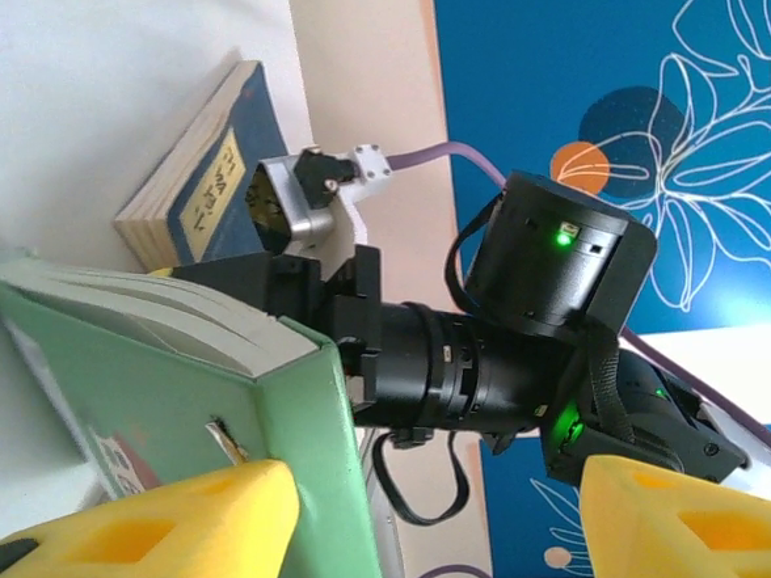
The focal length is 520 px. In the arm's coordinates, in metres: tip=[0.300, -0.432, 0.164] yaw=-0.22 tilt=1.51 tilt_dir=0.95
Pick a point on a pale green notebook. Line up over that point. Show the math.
Pale green notebook: at (257, 414)
Going straight down, the gripper lands: left of the image
Offset right in the image: about -0.010 m, after correcting for the viewing angle (in raw pixels, the point is right of the landing spot)
Offset up in the image: about 0.011 m
Image right, in the arm's axes = (cos(yaw), sin(yaw)) = (cos(-0.22), sin(-0.22)) = (0.976, -0.218)
Image up, in the arm's axes = (-sin(yaw), cos(yaw)) = (0.218, 0.976)
Move = offset right * image right + offset up * image up = -0.010 * (0.976, -0.218) + 0.011 * (0.218, 0.976) = (-0.007, 0.013) m
Target = tip + move = (0.300, -0.432) + (-0.007, 0.013) = (0.293, -0.419) m
Distance to move = sqrt((-0.007)^2 + 0.013^2) = 0.015 m
Lined up before moving (within 0.02 m)? 0.015 < 0.02, so yes
